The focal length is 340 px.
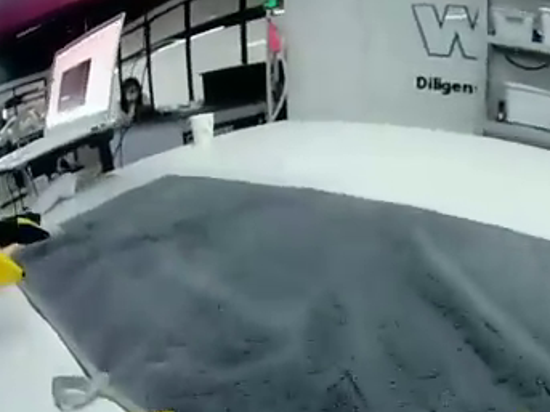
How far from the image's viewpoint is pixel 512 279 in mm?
209

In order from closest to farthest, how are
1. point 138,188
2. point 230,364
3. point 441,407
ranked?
point 441,407 < point 230,364 < point 138,188

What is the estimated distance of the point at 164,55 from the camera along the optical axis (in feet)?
15.687

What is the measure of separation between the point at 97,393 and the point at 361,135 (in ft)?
2.753

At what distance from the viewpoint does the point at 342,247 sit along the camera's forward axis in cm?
28.4

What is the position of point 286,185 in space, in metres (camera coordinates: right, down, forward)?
(0.016, -0.030, 0.482)

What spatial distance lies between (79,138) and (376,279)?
62.7 cm

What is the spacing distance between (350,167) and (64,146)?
0.552 m

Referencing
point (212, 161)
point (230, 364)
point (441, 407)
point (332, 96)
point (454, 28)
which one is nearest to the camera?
point (441, 407)

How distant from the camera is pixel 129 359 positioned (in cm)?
18.0

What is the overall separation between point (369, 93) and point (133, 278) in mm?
2785

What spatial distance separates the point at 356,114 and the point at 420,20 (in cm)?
101.4

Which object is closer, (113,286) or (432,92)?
(113,286)

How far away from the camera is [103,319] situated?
0.220m

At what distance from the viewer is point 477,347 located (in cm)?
15.4

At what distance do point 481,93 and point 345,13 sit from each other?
130.1cm

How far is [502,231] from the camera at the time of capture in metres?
0.287

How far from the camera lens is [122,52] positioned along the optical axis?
5322mm

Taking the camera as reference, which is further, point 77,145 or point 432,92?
point 432,92

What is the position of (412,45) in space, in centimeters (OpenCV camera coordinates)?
(104.0, -135.5, 238.6)

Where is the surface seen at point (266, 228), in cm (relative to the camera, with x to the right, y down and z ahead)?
(-0.8, 2.2, 33.8)

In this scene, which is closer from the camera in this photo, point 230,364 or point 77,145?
point 230,364

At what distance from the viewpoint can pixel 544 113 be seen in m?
1.644
